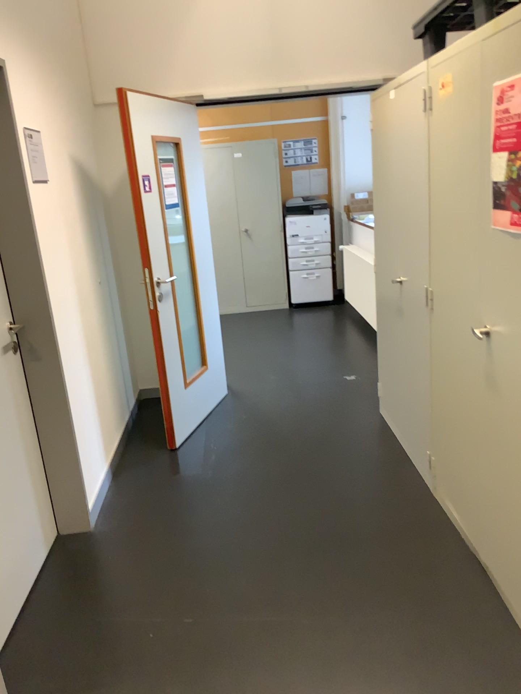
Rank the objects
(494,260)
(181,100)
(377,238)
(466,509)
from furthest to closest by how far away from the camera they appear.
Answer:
(181,100), (377,238), (466,509), (494,260)

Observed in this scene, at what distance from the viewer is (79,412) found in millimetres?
2736

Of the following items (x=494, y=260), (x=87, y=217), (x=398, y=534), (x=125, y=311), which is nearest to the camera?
(x=494, y=260)

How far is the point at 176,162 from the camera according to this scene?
3.46 meters

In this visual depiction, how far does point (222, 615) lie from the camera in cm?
207

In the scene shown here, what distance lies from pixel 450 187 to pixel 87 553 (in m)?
2.11

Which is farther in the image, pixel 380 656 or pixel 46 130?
pixel 46 130

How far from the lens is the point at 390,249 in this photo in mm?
3010

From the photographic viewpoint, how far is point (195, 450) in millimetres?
3377

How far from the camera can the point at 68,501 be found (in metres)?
2.60

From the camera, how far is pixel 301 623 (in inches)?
79.1

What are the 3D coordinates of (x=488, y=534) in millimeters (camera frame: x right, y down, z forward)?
(820, 698, 2059)

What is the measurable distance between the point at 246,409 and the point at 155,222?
4.71 ft

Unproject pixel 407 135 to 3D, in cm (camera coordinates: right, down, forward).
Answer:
(67, -92, 260)

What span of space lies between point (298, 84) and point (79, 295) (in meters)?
2.04

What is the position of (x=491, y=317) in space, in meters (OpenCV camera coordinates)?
(0.75, -0.07, 1.86)

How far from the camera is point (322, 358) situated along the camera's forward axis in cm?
491

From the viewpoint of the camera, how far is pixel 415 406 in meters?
2.81

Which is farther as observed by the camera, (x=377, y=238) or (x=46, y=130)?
(x=377, y=238)

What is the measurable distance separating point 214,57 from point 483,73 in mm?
2439

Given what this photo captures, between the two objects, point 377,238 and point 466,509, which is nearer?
point 466,509

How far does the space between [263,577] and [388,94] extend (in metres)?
2.19

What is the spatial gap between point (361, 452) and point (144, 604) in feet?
4.82
